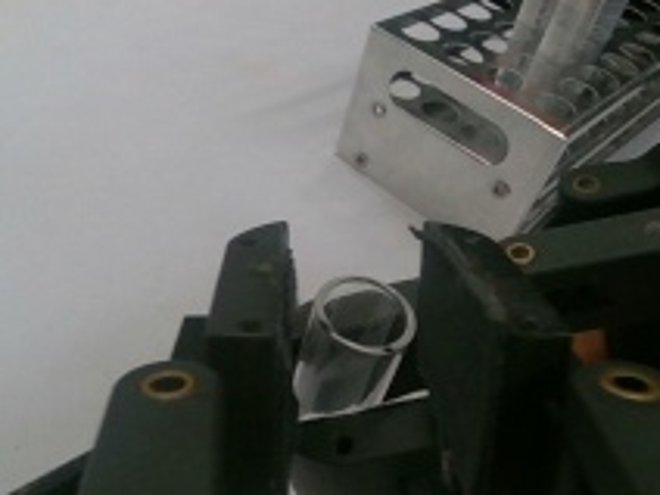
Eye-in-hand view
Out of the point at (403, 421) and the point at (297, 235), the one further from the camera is the point at (297, 235).
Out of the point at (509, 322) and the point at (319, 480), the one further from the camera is the point at (319, 480).
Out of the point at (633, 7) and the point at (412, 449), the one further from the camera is the point at (633, 7).
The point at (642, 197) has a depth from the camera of 129 mm.
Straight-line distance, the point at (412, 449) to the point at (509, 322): 29 mm.
